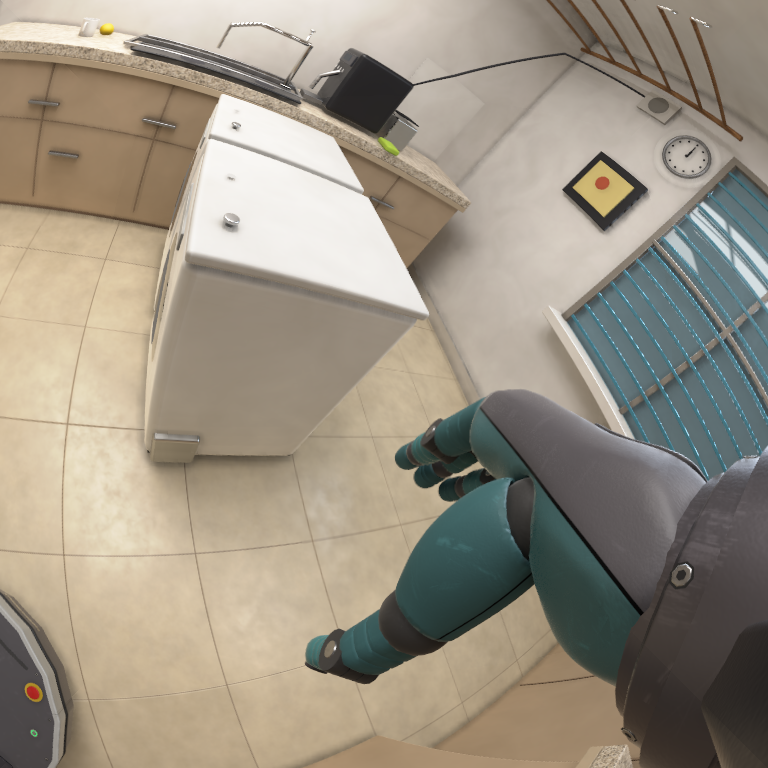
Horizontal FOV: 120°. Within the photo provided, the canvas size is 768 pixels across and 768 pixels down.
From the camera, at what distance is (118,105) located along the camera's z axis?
3.335ft

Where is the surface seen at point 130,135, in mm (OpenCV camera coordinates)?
(-1211, -1187, 1172)

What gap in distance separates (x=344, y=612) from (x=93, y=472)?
3.331 ft

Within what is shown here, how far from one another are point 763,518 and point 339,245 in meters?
0.918

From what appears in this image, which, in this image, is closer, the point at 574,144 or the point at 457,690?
the point at 457,690

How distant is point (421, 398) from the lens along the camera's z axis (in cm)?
220.5

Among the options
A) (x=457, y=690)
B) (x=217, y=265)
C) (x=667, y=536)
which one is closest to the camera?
(x=667, y=536)

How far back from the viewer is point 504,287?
7.720ft

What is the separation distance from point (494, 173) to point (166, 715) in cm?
351.1

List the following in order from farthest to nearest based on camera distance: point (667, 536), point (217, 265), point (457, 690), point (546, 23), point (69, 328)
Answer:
point (546, 23) > point (457, 690) > point (69, 328) > point (217, 265) > point (667, 536)

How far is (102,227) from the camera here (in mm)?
1429

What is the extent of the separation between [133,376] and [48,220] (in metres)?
1.140

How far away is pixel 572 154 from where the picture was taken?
1.925 metres

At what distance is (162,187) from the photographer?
58.48 inches

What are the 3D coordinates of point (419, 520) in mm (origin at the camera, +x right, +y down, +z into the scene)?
(168, 645, 1650)

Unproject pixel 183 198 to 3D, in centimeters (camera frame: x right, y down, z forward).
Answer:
(-71.4, -66.1, 105.9)

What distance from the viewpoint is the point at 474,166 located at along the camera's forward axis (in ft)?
8.514

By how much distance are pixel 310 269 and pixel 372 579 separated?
46.81 inches

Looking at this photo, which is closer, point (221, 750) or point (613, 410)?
point (221, 750)

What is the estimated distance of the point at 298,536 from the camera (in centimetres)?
126.6

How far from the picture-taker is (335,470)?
1544 millimetres

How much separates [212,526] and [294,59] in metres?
2.465

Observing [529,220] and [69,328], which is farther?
[529,220]
